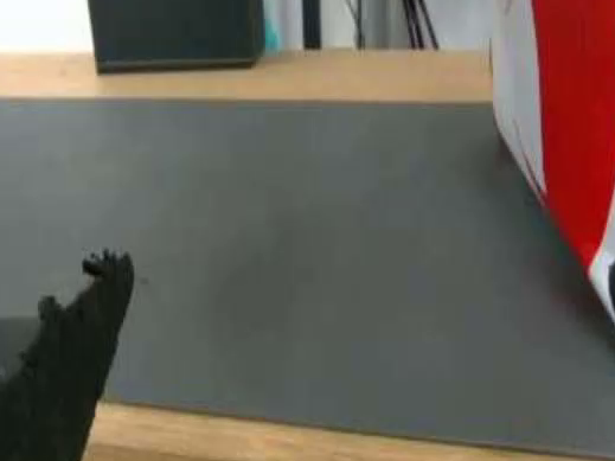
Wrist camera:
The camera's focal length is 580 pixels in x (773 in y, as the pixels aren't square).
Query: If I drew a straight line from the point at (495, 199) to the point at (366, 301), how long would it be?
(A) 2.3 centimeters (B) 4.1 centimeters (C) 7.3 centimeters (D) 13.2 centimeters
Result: D
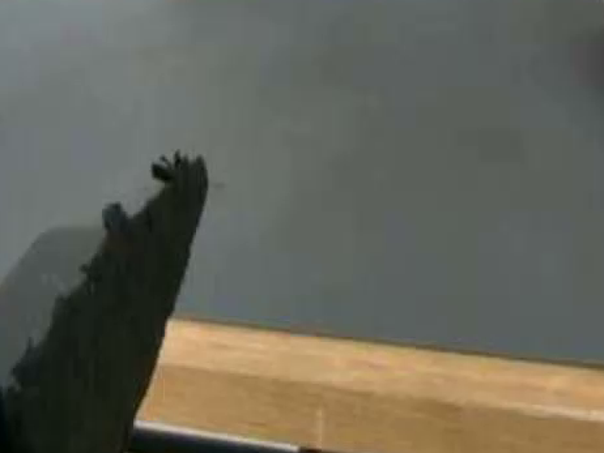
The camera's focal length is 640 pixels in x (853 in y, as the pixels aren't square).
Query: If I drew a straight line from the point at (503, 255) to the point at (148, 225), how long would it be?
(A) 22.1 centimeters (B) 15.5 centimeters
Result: B
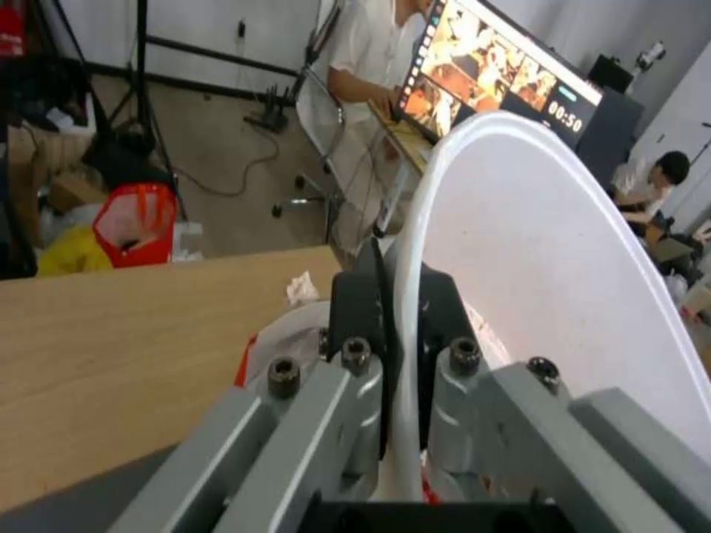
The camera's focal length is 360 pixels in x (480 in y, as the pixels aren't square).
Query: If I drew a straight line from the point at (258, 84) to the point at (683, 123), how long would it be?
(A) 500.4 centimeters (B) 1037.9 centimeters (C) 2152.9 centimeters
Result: A
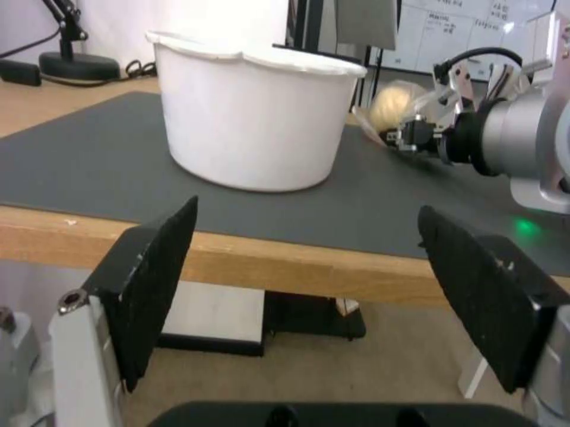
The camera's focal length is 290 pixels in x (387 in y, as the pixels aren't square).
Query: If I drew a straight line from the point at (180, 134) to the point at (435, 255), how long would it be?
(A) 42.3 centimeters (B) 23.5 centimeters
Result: B
